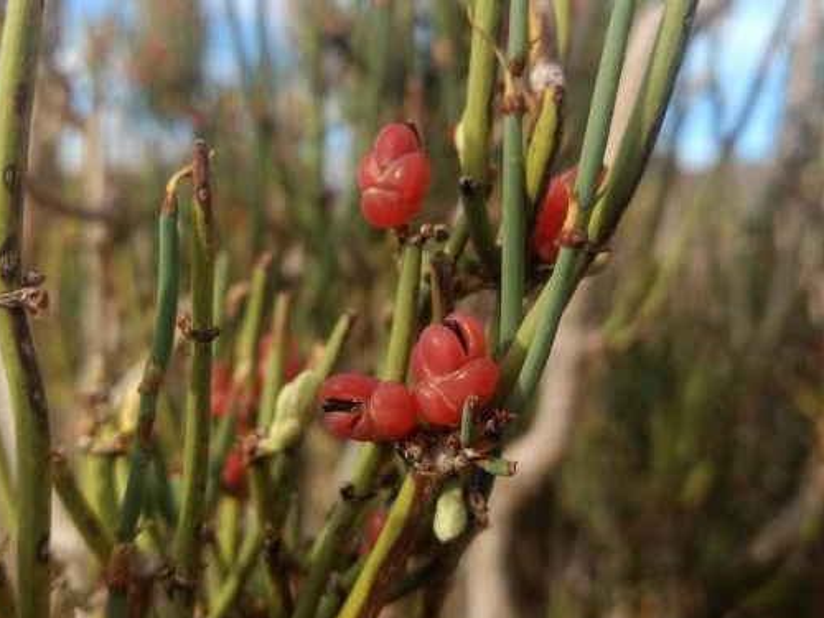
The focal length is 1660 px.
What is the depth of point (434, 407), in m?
0.124
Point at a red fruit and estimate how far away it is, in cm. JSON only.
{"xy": [452, 368], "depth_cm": 12.4}
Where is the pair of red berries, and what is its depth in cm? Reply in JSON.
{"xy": [432, 389], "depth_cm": 12.4}
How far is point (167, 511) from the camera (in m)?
0.158
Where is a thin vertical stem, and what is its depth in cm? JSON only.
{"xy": [368, 454], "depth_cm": 13.6}
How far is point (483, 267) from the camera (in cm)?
14.0
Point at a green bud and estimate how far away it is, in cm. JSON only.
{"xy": [294, 411], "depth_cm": 14.6}
